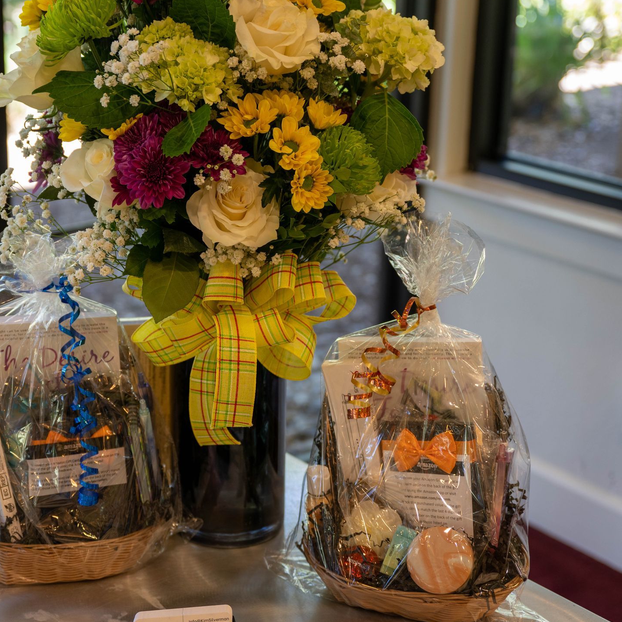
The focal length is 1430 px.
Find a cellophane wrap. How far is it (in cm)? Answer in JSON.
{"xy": [417, 460], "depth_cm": 141.8}
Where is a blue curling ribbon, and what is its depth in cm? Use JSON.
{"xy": [79, 391], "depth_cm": 146.4}
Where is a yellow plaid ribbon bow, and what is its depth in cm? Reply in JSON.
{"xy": [243, 335], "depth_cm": 144.0}
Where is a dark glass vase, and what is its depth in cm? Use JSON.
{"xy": [237, 470], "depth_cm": 154.3}
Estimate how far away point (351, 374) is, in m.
1.45
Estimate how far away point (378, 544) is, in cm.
141.8
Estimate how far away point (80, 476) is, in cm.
145.8
